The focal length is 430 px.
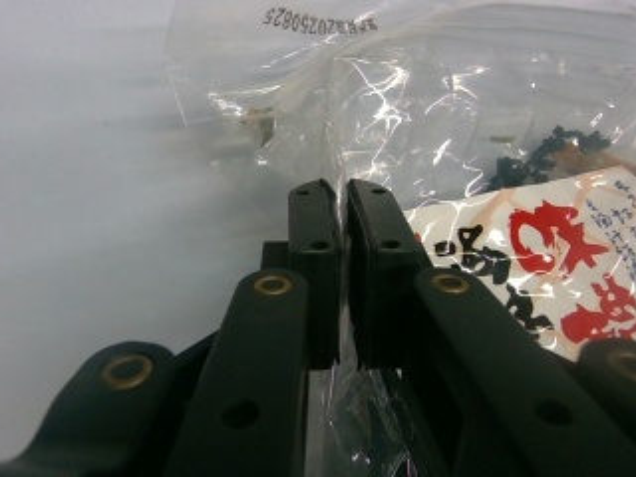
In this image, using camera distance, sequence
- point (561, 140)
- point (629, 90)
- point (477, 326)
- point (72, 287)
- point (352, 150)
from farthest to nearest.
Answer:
point (629, 90)
point (561, 140)
point (352, 150)
point (72, 287)
point (477, 326)

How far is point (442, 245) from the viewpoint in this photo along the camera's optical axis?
102 millimetres

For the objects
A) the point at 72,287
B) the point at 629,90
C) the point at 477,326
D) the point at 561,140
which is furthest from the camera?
the point at 629,90

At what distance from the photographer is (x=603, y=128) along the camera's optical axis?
0.546 ft

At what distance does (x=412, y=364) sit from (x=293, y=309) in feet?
0.094

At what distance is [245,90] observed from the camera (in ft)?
0.373

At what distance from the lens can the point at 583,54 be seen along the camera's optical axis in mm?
175

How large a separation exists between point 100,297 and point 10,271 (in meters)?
0.019

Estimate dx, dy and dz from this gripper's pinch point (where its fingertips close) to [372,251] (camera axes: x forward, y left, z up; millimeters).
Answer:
(-26, -8, -7)

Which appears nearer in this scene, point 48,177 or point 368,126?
point 48,177

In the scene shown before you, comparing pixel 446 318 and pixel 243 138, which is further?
pixel 243 138

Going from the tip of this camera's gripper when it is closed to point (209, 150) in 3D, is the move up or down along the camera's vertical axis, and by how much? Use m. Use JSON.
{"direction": "up", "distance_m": 0.018}

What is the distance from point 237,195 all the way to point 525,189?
7.5 cm

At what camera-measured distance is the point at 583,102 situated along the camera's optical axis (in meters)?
0.167

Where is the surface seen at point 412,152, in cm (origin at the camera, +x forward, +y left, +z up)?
(12.9, -2.8, 2.6)

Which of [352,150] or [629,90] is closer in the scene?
[352,150]

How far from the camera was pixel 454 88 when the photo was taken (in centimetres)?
14.5

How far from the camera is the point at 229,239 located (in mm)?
111

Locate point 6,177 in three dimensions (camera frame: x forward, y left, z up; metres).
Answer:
(0.098, 0.072, 0.014)

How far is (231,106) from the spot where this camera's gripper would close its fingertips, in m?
0.038

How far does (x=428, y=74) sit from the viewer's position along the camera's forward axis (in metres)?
0.142

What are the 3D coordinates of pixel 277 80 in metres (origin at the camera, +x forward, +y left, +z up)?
(0.120, 0.011, 0.044)

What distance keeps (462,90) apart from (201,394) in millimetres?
132

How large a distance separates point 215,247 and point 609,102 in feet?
0.539

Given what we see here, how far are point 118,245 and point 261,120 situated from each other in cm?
4.7

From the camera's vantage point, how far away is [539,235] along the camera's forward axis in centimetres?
10.8

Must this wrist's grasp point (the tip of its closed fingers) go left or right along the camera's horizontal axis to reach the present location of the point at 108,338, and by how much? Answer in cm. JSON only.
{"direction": "left", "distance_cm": 5.0}
